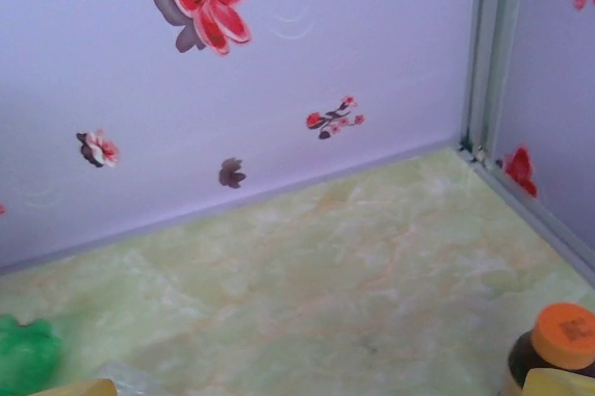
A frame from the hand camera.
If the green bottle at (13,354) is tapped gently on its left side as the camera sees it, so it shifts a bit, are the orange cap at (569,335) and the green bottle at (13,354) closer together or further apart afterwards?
Closer together
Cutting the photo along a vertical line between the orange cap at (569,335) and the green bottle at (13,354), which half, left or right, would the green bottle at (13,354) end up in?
Left
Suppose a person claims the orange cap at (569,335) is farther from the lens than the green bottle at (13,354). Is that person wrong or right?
Wrong
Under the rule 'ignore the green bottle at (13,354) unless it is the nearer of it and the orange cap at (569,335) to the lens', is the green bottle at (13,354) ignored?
Yes
